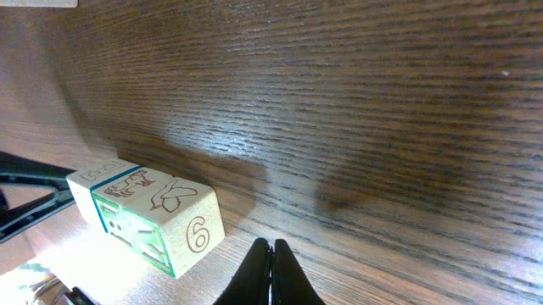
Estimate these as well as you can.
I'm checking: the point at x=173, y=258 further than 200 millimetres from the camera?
nope
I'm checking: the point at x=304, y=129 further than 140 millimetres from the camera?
nope
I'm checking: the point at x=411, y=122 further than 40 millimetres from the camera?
yep
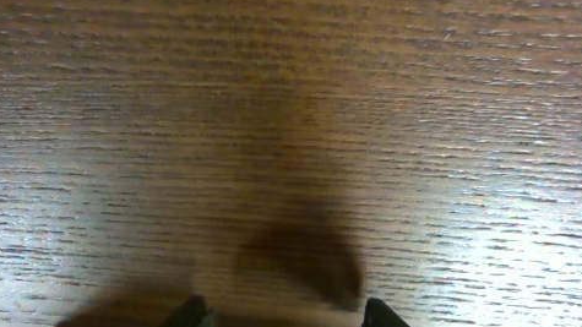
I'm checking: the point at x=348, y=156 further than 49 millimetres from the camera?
yep
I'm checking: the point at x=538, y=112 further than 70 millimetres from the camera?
yep
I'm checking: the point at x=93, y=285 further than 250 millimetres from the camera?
nope
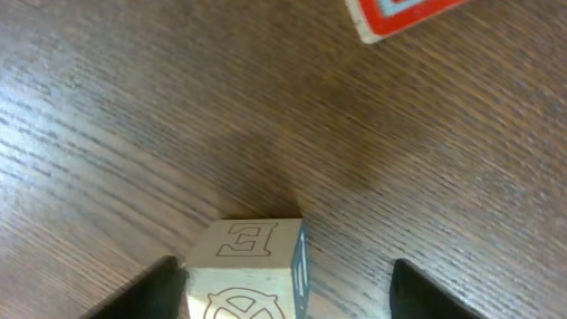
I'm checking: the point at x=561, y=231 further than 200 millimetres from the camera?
nope
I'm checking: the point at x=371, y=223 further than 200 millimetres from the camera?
nope
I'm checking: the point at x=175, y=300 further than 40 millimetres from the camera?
yep
